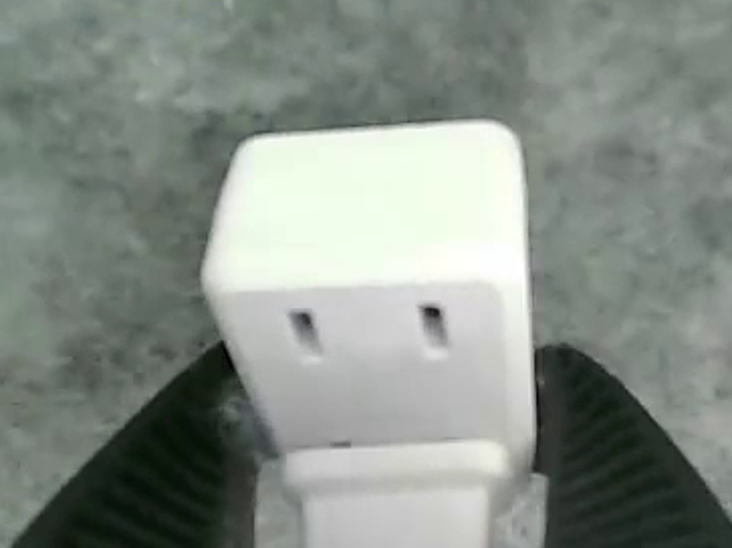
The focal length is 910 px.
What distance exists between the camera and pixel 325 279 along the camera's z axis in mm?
86

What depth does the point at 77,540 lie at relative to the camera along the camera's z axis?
0.086 meters

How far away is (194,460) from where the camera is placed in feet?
0.329

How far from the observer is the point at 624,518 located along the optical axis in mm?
91

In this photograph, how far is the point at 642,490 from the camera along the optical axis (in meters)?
0.094

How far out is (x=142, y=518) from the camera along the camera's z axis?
0.091 meters

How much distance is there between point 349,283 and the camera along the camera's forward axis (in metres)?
0.086
